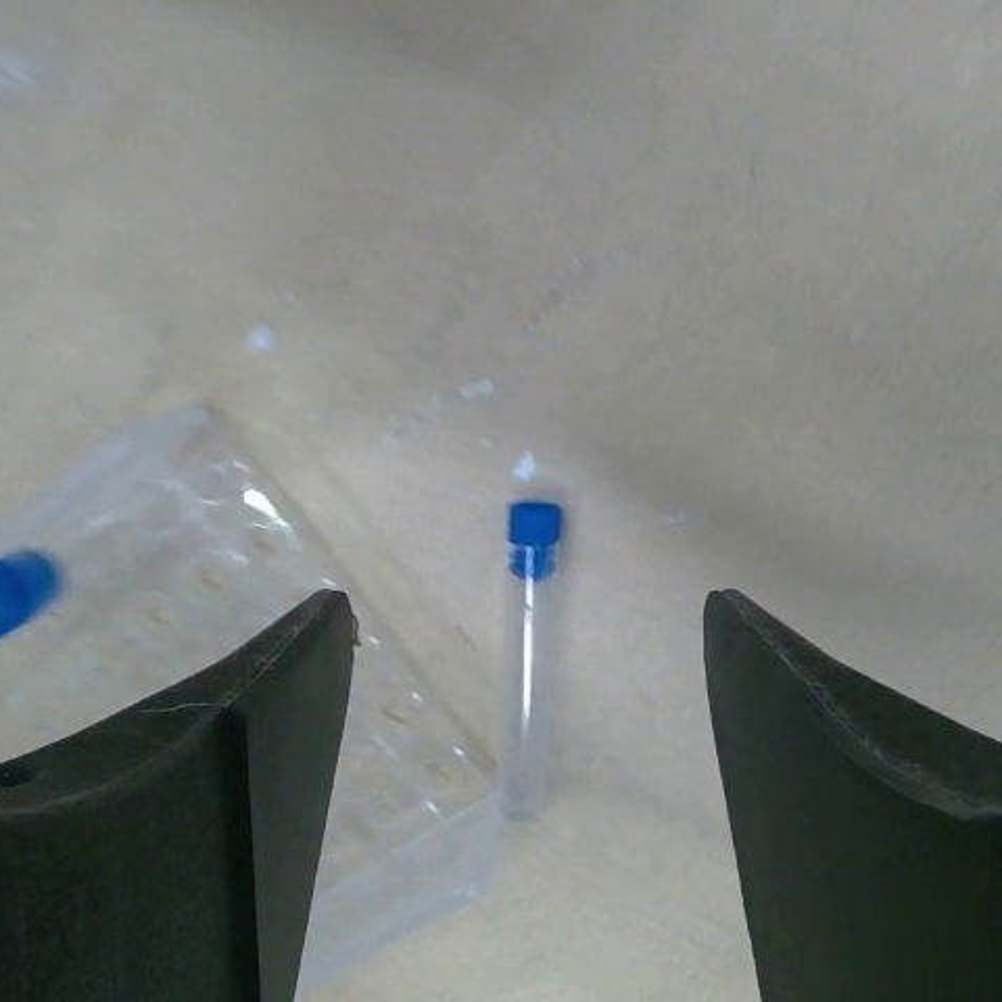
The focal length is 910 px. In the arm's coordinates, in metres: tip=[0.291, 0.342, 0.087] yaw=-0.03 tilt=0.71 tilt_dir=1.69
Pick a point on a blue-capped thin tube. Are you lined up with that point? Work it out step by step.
Blue-capped thin tube: pixel (535, 516)
Spot straight below the gripper: (566, 526)
Offset right in the image ≈ -0.007 m
Offset up in the image ≈ 0.003 m
Image right, in the arm's axes = (cos(yaw), sin(yaw)) = (cos(-0.03), sin(-0.03)) = (1.000, -0.030)
Image up, in the arm's axes = (-sin(yaw), cos(yaw)) = (0.030, 1.000)
Move = offset right × image right + offset up × image up = -0.007 × (1.000, -0.030) + 0.003 × (0.030, 1.000) = (-0.007, 0.003) m
Target = tip + move = (0.291, 0.342) + (-0.007, 0.003) = (0.284, 0.345) m
Distance to move = √((-0.007)² + 0.003²) = 0.008 m
Lined up (within 0.02 m)? 0.008 < 0.02, so yes
